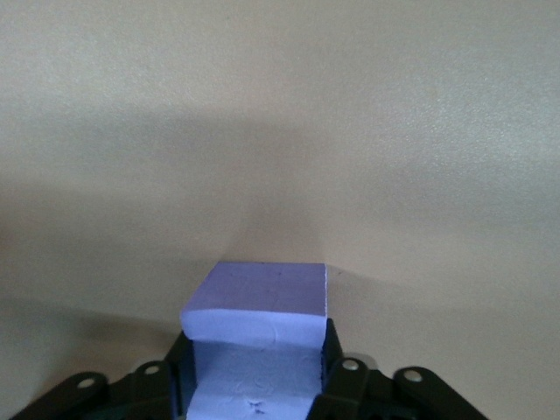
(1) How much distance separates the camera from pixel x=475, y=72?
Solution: About 6.1 in.
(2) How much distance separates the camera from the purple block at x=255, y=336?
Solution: About 5.1 in.
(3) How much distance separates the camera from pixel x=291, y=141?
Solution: About 6.7 in.
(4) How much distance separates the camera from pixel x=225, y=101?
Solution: About 6.6 in.
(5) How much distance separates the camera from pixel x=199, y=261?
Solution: About 7.4 in.
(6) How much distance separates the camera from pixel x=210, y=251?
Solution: About 7.3 in.
